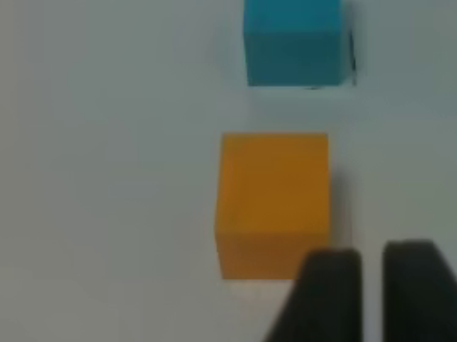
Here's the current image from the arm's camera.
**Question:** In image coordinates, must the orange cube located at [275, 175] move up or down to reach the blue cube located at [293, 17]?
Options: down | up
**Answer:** up

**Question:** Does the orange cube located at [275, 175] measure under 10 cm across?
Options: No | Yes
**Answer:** Yes

